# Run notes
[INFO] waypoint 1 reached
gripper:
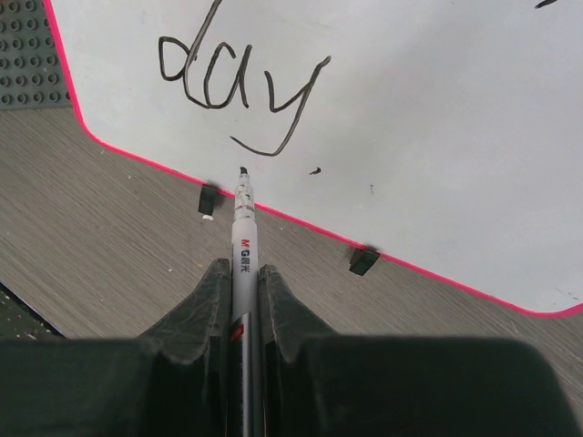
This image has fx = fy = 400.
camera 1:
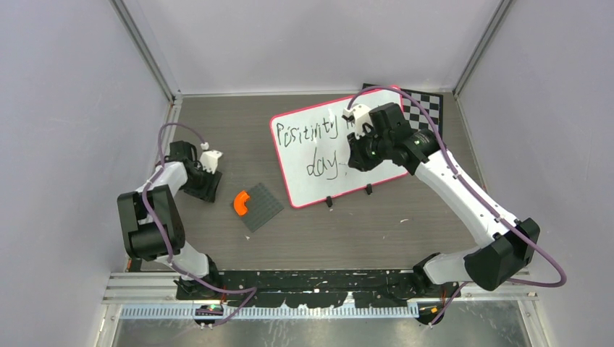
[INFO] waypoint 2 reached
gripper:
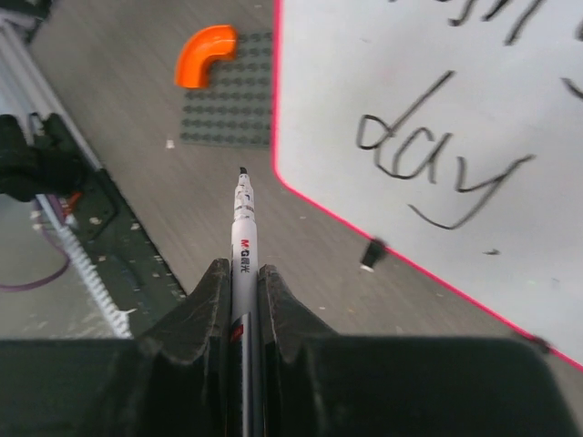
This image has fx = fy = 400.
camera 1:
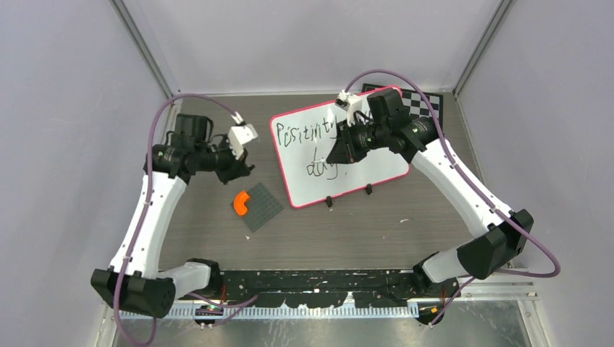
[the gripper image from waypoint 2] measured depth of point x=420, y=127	255 millimeters
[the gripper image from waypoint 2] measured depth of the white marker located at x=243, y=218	156 millimeters
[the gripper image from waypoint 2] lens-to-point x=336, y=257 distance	404 millimeters
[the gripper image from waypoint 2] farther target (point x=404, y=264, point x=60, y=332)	point x=60, y=332
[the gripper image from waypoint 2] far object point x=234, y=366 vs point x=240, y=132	point x=240, y=132
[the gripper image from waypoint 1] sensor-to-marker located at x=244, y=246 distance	147 millimeters
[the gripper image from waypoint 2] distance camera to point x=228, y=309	114 millimeters
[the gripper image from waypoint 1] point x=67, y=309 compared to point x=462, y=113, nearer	point x=462, y=113
